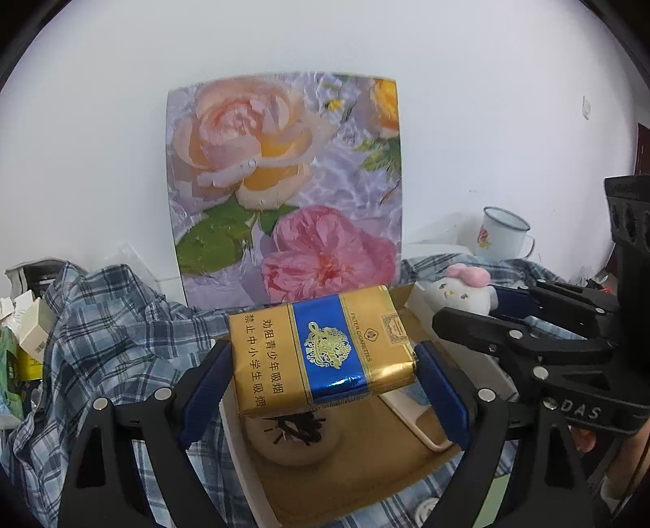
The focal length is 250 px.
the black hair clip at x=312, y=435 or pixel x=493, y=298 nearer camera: pixel x=493, y=298
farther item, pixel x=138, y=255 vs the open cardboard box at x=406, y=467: pixel x=138, y=255
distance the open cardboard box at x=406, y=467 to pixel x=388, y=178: 0.32 meters
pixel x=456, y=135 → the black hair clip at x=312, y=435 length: 0.51 meters
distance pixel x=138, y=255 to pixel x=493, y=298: 0.47 meters
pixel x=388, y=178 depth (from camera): 0.30 meters
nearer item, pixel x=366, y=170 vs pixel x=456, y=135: pixel x=366, y=170
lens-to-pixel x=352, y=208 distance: 0.30 meters
